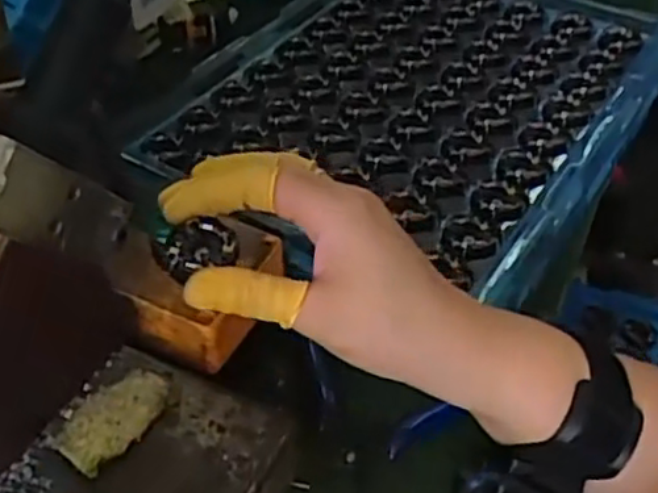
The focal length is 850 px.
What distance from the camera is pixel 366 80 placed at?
1.976 feet

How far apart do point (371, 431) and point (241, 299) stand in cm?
11.5

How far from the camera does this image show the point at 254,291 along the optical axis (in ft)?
1.142

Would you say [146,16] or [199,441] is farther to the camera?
[146,16]

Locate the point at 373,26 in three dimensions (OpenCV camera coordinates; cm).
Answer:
(3.5, -17.4, 66.0)

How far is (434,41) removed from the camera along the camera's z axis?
64.3 cm

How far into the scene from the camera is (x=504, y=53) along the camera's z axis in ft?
2.072

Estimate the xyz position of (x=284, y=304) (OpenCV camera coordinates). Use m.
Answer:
(-0.018, 0.023, 0.348)

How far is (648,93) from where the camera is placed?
614 mm

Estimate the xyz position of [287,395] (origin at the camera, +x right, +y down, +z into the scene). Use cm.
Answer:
(-2.1, 7.5, 43.7)

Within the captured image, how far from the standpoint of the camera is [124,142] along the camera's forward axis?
1.761 ft

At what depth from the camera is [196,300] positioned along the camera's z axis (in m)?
0.345

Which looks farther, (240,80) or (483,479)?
(240,80)

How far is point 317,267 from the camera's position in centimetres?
35.7

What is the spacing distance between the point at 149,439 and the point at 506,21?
45.4cm

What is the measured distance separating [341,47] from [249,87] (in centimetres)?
8.7

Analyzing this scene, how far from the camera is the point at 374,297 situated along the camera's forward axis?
0.349 m

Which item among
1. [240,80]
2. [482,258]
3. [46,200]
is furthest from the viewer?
[240,80]

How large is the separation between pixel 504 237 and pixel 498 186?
4.6 cm

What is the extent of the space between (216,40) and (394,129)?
7.97 inches

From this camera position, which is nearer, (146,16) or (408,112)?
(408,112)

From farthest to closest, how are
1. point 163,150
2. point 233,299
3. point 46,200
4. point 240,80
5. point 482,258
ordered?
point 240,80 > point 163,150 > point 482,258 > point 233,299 > point 46,200

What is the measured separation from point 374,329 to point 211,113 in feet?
0.889
